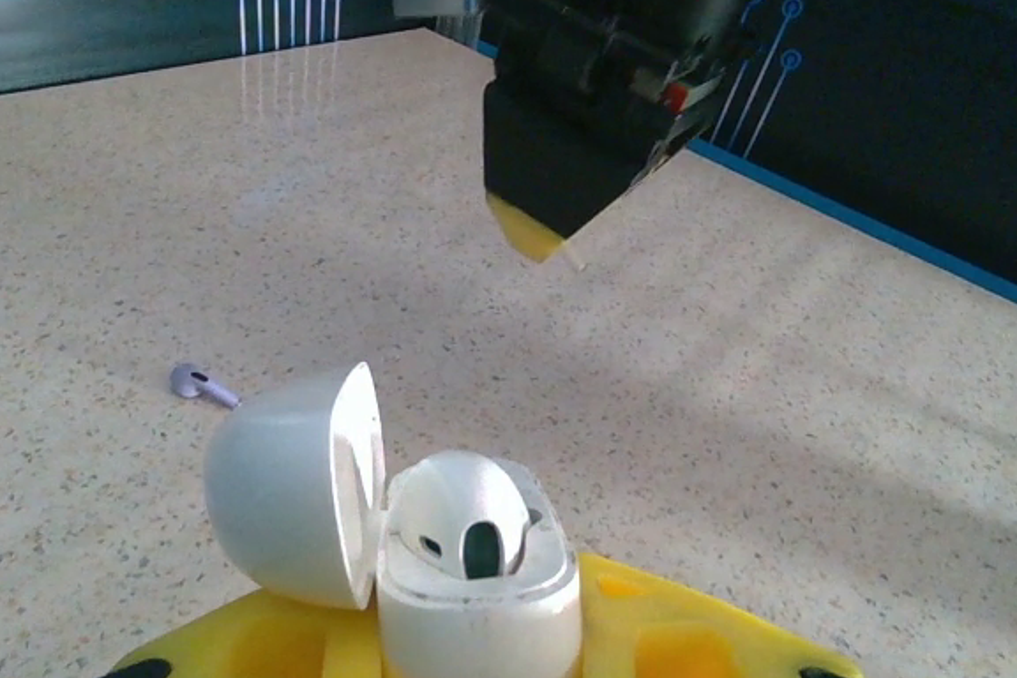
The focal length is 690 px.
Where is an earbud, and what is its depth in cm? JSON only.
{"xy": [193, 384], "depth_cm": 29.7}
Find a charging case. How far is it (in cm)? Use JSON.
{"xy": [459, 548], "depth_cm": 6.3}
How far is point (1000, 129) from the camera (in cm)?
53.6
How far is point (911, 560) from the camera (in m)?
0.309
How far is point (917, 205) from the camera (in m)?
0.592
